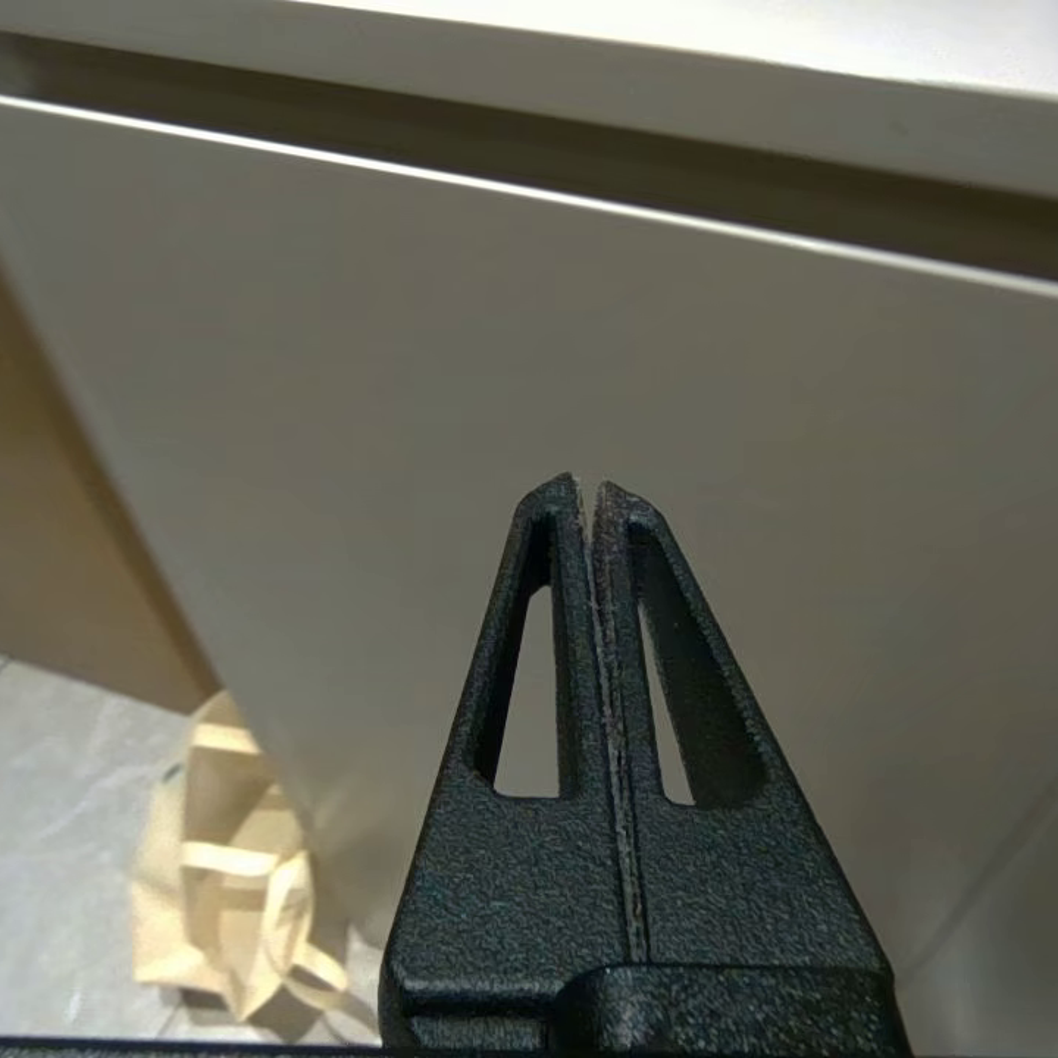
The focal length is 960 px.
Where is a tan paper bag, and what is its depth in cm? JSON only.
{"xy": [231, 869], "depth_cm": 89.0}
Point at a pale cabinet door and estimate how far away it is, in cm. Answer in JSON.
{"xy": [745, 484], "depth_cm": 36.9}
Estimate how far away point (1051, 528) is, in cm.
31.9
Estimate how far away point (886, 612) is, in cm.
38.4
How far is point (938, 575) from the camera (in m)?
0.357
